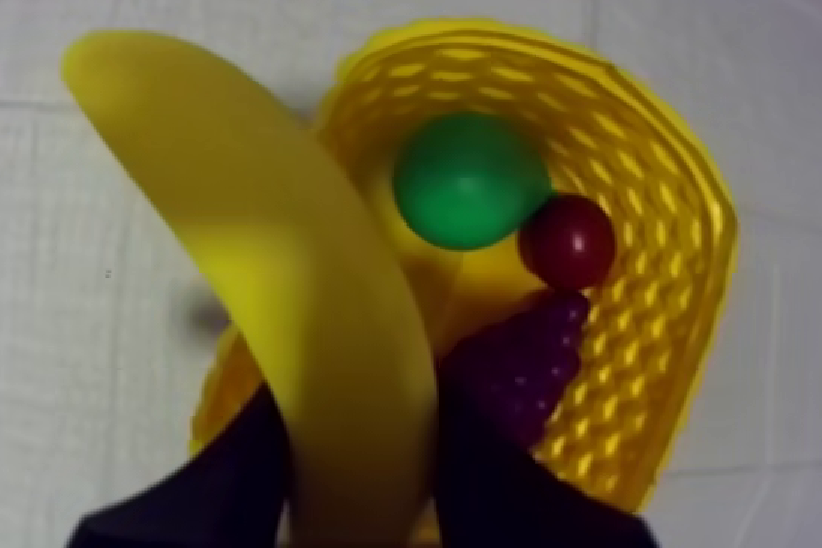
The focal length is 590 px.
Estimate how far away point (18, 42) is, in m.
0.27
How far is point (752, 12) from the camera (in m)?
0.32
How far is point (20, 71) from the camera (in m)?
0.27
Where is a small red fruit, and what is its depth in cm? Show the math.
Location: (568, 240)
Endpoints: (539, 277), (604, 212)
Size in pixels = √((604 − 539)² + (277 − 212)²) = 92 px
Physical size ≈ 4.4 cm
Depth = focal length × physical size / size in pixels = 590 × 4.4 / 92 = 28.2 cm
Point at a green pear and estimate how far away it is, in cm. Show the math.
Location: (469, 180)
Endpoints: (404, 220), (528, 138)
Size in pixels = √((528 − 404)² + (220 − 138)²) = 149 px
Physical size ≈ 6.6 cm
Depth = focal length × physical size / size in pixels = 590 × 6.6 / 149 = 26.1 cm
